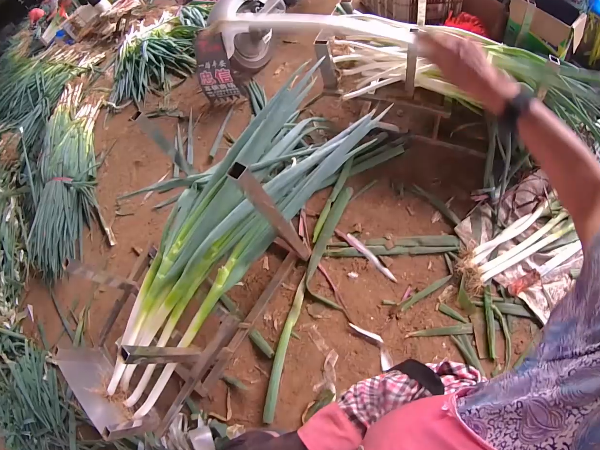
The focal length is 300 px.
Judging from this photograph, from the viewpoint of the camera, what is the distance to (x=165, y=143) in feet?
3.729

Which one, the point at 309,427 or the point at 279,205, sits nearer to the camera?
the point at 309,427

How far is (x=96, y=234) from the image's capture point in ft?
3.531

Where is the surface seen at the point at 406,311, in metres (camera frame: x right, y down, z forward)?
(0.278, 0.228, 0.727)

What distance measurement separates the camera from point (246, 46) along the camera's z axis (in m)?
1.085

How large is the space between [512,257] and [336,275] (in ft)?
1.687

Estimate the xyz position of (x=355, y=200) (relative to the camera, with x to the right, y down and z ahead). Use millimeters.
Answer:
(161, -71, 862)

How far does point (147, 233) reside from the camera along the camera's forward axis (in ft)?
3.341

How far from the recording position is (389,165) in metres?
0.882

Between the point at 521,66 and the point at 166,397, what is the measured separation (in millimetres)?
1426

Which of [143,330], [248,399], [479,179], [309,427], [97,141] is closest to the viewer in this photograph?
[309,427]

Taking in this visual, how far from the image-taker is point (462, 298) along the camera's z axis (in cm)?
69.5

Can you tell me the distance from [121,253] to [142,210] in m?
0.186

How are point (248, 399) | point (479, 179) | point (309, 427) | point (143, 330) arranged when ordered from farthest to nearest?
1. point (479, 179)
2. point (248, 399)
3. point (143, 330)
4. point (309, 427)

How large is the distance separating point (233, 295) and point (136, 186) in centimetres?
66.5

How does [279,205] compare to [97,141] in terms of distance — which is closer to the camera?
[279,205]

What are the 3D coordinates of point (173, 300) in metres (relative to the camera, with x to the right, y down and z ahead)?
(-0.287, 0.170, 0.618)

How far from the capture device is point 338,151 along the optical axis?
70.2cm

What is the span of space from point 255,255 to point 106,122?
1397 mm

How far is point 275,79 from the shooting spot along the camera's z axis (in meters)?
1.182

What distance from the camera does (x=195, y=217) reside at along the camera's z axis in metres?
0.668

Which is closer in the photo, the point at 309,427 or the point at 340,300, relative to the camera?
the point at 309,427

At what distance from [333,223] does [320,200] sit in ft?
0.266
